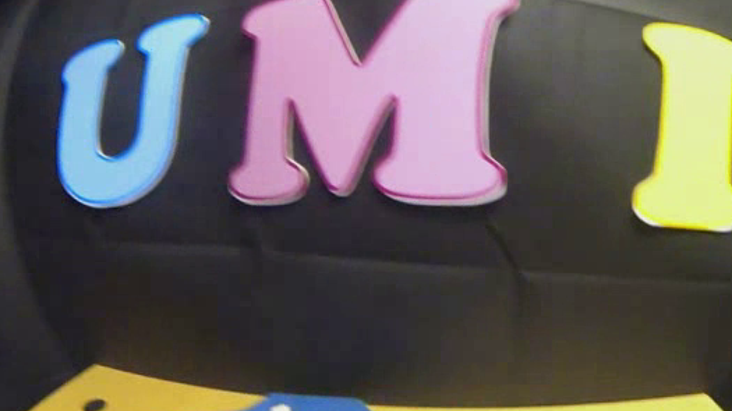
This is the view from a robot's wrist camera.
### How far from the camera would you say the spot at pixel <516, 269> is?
Estimated at 51.7 cm.

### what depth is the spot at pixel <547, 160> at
49.0 cm, roughly.

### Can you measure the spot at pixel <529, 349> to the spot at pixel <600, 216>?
About 22.2 cm, straight-line.

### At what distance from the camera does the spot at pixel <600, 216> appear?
The spot at pixel <600, 216> sits about 48.0 cm away.

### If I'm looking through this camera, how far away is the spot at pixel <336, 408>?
I'd say 56.9 cm.

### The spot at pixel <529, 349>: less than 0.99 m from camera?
Yes.

